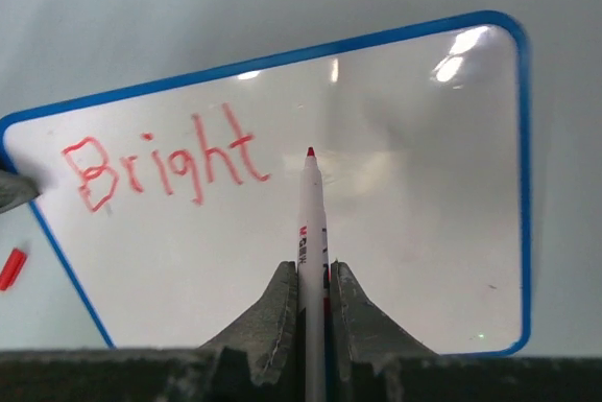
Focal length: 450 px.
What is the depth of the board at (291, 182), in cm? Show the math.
Real size ≈ 27.6 cm
Edges: (39, 182), (528, 182)
Size in the image = 528 - 39 = 489 px
Depth = focal length * real size / size in the image = 450 * 27.6 / 489 = 25.4 cm
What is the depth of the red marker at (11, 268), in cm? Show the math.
Real size ≈ 4.1 cm
Edges: (0, 290), (21, 250)
Size in the image = sqrt((21 - 0)^2 + (290 - 250)^2) = 45 px
Depth = focal length * real size / size in the image = 450 * 4.1 / 45 = 41.0 cm
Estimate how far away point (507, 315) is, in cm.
26.4
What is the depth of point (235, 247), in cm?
27.1
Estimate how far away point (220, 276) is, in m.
0.283
